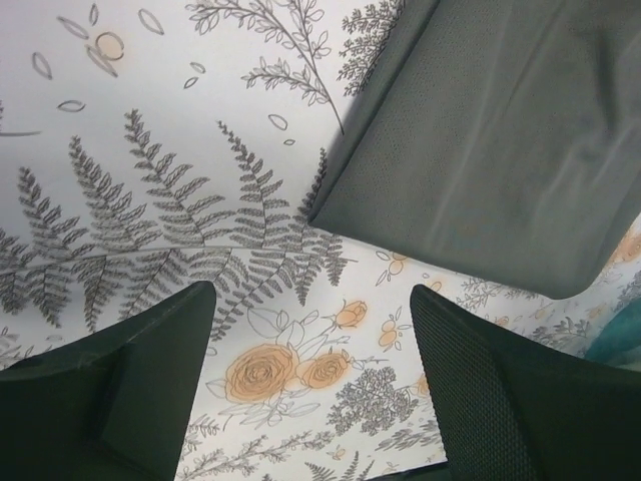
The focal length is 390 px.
**What is the depth value of the surface at x=181, y=29?**
about 121 mm

**What is the depth value of the surface at x=436, y=382?**
about 116 mm

**What is the depth value of the surface at x=29, y=169?**
about 121 mm

